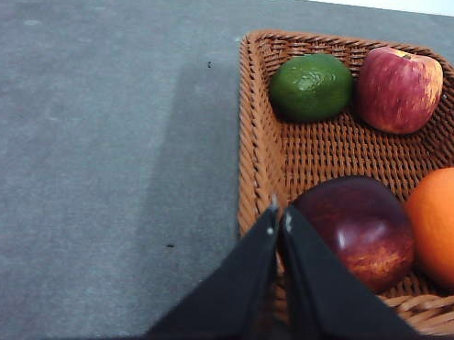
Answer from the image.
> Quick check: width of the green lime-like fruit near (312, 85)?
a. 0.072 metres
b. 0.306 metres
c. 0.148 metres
a
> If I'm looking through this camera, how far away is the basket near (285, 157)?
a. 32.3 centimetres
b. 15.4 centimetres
a
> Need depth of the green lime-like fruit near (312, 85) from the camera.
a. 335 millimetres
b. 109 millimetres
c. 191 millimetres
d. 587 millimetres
a
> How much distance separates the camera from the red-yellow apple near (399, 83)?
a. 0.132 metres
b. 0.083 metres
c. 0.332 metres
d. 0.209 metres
c
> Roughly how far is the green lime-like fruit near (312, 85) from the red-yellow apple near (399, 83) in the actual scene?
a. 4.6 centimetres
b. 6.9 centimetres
b
